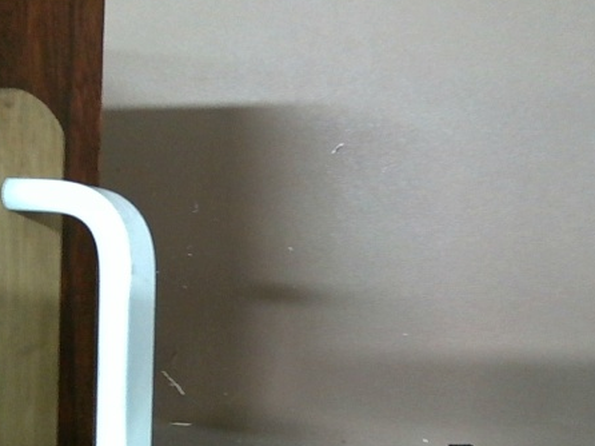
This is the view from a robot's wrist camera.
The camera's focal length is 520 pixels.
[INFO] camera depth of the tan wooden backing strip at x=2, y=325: 122 millimetres.
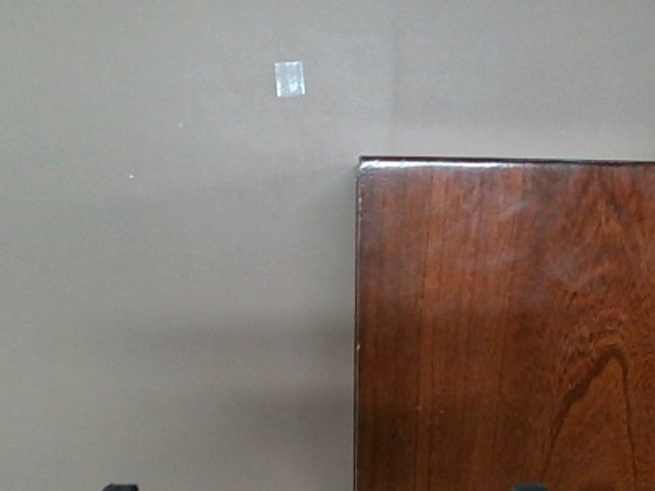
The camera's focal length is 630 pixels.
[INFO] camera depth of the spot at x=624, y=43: 560 millimetres.
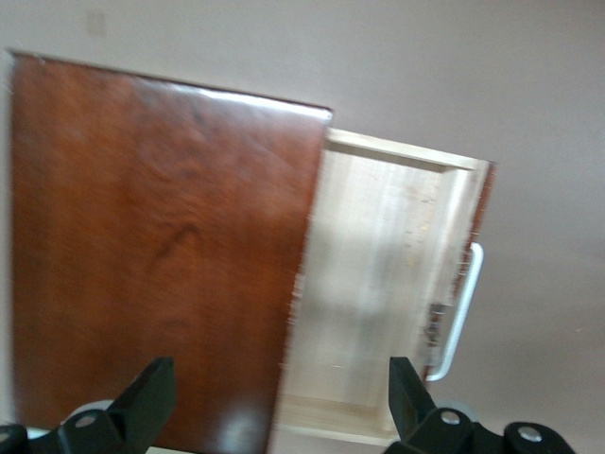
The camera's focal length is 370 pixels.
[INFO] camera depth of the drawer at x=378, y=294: 416 millimetres.
